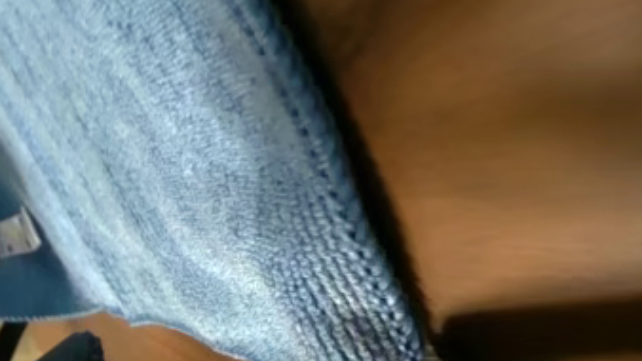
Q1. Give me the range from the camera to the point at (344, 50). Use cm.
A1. 7.4 cm

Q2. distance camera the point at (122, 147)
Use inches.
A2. 5.5 in

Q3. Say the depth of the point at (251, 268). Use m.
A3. 0.119 m

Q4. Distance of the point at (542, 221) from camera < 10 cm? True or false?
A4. true

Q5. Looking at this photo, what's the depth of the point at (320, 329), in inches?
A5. 4.3 in

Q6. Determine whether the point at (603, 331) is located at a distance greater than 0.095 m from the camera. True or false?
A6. false

